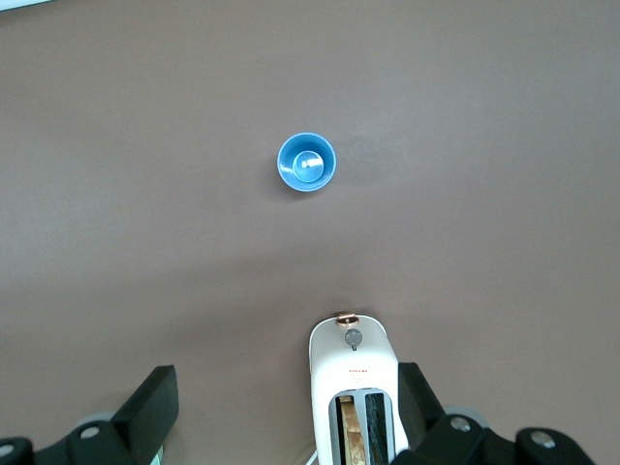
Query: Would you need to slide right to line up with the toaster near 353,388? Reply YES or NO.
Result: YES
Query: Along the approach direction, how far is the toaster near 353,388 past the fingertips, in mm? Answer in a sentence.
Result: The remaining forward travel before the fingers are even with the toaster near 353,388 is 332 mm.
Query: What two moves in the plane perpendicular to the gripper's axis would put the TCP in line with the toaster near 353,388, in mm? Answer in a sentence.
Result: The sideways and vertical offset from the gripper's axis to the toaster near 353,388 is 70 mm right and 195 mm down.
